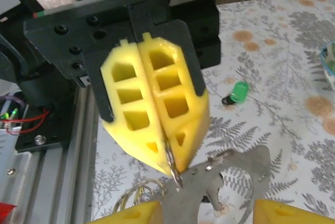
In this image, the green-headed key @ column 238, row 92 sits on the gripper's right.
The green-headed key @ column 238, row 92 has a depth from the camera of 15.8 in.
